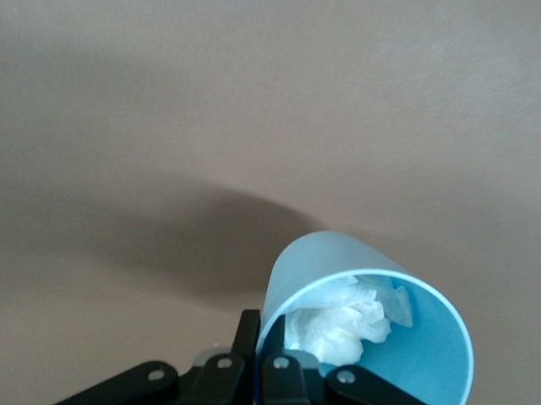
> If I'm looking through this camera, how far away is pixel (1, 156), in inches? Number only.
8.5
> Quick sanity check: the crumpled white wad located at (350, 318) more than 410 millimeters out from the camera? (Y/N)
N
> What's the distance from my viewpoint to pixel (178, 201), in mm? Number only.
227
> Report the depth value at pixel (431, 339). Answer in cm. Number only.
16.3
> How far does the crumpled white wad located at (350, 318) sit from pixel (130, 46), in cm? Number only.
17.3
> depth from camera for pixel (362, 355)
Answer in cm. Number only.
19.8
